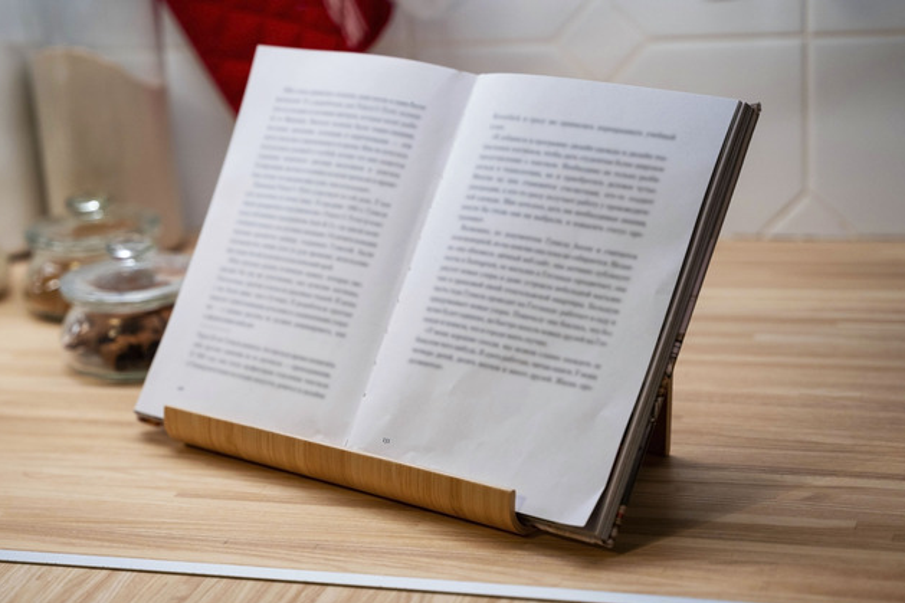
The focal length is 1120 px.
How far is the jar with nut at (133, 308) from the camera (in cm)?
101.7
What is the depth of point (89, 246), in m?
1.20
